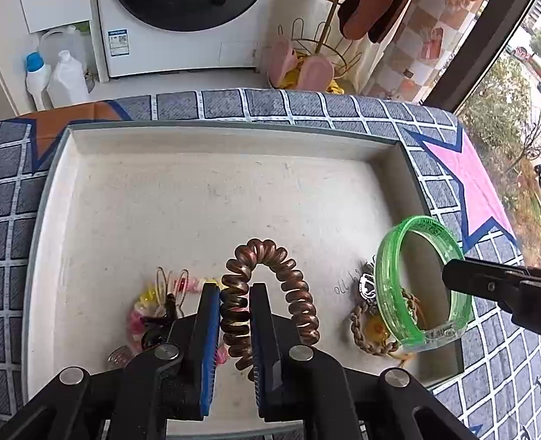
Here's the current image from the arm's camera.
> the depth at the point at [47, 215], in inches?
6.6 inches, roughly.
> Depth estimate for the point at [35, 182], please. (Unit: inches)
It's roughly 8.0 inches from the lens.
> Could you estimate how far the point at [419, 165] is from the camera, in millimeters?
The point at [419, 165] sits about 310 millimeters away.
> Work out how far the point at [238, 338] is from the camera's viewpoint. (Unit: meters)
The point at [238, 338] sits about 0.117 meters away.
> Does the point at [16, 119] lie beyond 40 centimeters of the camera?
no
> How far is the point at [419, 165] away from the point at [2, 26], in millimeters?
About 1014 millimeters.
